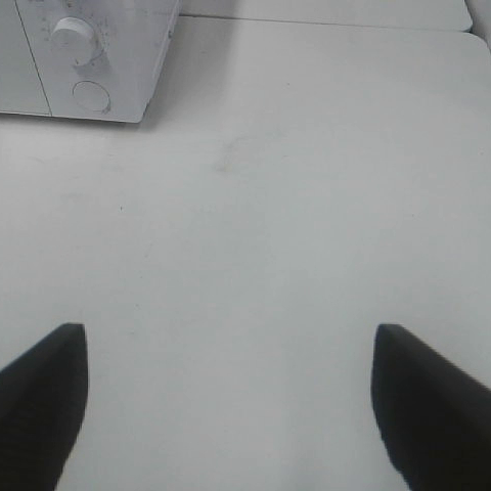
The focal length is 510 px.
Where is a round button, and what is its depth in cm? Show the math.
Position in the image: (90, 94)
Endpoints: (74, 96), (108, 96)
Span in pixels = 108 - 74 = 34 px
True span ≈ 3.4 cm
Distance = focal length * true span / span in pixels = 510 * 3.4 / 34 = 51.0 cm
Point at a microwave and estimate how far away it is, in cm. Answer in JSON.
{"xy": [60, 58], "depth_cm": 46.8}
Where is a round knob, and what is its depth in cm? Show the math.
Position in the image: (74, 38)
Endpoints: (64, 59), (88, 23)
Span in pixels = sqrt((88 - 64)^2 + (59 - 23)^2) = 43 px
True span ≈ 3.7 cm
Distance = focal length * true span / span in pixels = 510 * 3.7 / 43 = 43.9 cm
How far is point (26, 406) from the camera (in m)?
0.084
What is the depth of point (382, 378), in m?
0.115
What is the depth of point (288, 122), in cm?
55.3
